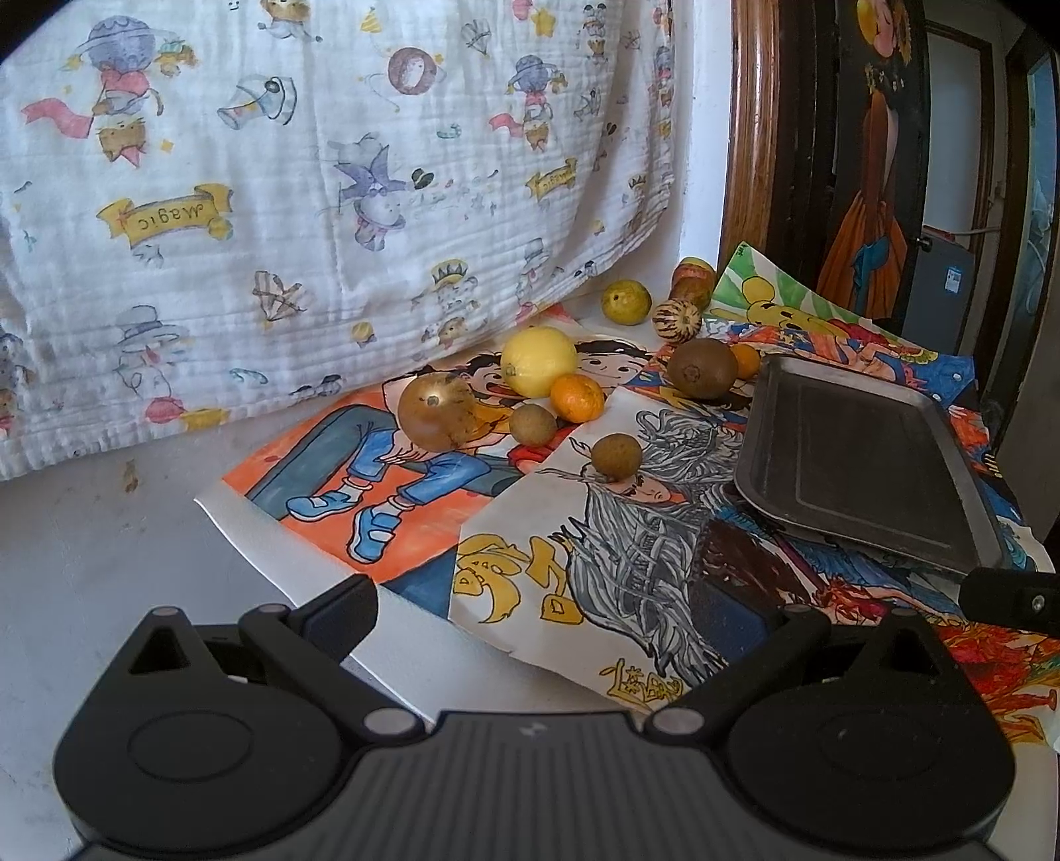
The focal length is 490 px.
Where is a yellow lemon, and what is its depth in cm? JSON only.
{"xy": [537, 362], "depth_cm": 34.9}
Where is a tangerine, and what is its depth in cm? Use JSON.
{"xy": [578, 398], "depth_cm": 33.7}
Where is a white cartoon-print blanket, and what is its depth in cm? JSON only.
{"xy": [265, 198], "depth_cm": 20.8}
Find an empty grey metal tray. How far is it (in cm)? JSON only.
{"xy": [860, 465], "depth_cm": 31.3}
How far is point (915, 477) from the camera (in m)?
0.298
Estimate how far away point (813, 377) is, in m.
0.453
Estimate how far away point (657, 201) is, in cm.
56.4
